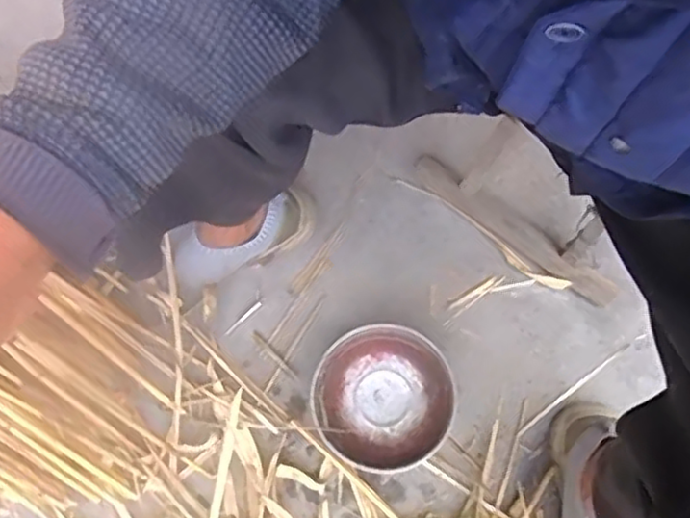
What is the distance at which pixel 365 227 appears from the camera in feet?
2.956

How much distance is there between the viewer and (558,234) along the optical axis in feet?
2.913

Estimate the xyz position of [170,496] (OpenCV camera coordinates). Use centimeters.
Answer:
(-19.9, 27.1, 78.2)

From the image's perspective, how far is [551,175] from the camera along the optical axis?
0.927 meters

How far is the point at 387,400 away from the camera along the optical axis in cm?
83.1

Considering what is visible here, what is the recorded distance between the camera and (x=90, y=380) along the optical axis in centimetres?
79.2

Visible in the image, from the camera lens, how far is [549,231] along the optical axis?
0.891 meters

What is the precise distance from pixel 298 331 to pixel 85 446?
278 millimetres

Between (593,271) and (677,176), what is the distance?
59.7 cm

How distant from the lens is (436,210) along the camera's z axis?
2.977 feet

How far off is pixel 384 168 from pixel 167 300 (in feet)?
1.093

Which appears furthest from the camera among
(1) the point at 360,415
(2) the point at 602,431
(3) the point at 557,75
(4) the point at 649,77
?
(1) the point at 360,415

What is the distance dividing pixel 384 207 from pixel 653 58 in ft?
2.157

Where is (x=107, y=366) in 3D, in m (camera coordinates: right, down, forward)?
(-0.284, 0.128, 0.816)

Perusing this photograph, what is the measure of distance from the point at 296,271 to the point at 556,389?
14.06 inches

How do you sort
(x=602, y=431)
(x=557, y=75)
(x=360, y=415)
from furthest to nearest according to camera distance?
(x=360, y=415) → (x=602, y=431) → (x=557, y=75)

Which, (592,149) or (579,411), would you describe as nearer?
(592,149)

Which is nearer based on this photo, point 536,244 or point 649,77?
point 649,77

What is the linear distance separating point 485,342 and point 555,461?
0.526ft

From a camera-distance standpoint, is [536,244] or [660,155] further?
[536,244]

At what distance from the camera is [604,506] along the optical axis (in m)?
0.668

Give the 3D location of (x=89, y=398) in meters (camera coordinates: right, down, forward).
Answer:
(-0.292, 0.159, 0.784)

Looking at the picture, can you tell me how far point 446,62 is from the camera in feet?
1.407
